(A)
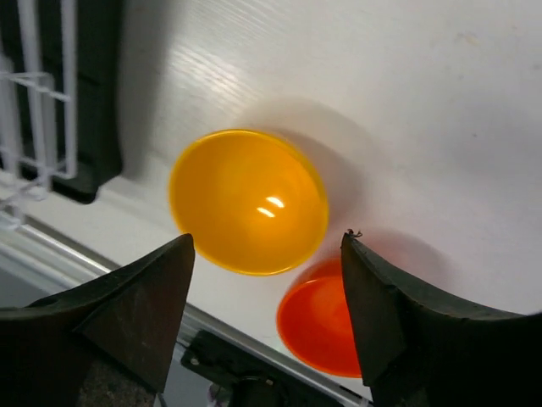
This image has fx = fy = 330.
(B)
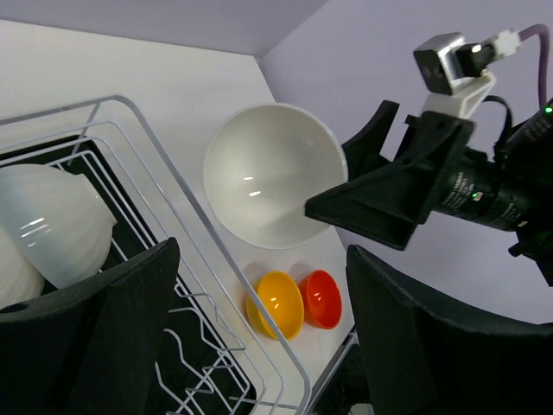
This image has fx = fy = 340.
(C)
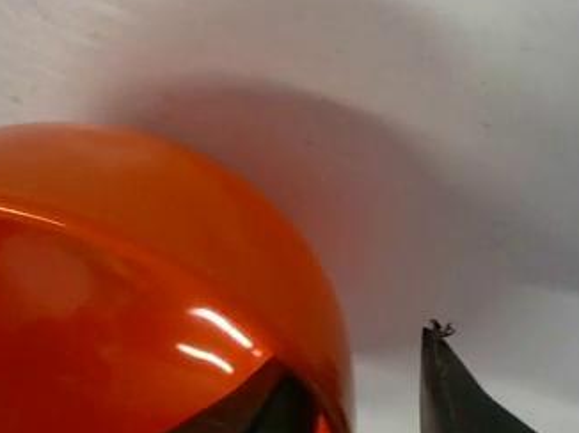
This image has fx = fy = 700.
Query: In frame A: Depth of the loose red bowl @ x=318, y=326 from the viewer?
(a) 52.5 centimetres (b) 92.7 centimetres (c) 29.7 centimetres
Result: c
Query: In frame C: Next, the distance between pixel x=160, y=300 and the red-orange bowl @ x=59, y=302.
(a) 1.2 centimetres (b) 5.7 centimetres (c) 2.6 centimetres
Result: c
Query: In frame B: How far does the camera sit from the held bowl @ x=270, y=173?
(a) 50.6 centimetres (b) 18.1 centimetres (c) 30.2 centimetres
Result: c
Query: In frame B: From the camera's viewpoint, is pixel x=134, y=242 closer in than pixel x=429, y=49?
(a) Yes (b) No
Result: b
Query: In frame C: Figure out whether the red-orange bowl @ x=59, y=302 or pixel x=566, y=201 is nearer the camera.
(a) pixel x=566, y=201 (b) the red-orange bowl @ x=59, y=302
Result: a
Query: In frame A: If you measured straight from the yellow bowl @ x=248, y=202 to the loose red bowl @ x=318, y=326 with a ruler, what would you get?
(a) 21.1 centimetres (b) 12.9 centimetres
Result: b
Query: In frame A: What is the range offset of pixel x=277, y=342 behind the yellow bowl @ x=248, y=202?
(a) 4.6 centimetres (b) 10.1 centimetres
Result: b
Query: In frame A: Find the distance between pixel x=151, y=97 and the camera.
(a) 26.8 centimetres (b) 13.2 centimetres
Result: a
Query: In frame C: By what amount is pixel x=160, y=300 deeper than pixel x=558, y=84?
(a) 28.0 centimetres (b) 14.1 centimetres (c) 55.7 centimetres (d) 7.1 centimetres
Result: d
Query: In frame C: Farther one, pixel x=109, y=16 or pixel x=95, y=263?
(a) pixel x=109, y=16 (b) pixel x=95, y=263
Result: b
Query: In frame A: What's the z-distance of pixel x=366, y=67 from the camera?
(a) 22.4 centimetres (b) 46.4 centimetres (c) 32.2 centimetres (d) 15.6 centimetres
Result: a
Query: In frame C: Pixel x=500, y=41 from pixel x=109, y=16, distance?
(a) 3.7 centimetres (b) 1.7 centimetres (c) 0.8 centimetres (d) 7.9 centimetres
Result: d
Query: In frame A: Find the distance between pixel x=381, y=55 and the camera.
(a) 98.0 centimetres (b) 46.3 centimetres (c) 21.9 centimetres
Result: c
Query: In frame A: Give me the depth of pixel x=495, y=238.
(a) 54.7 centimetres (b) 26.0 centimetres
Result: b
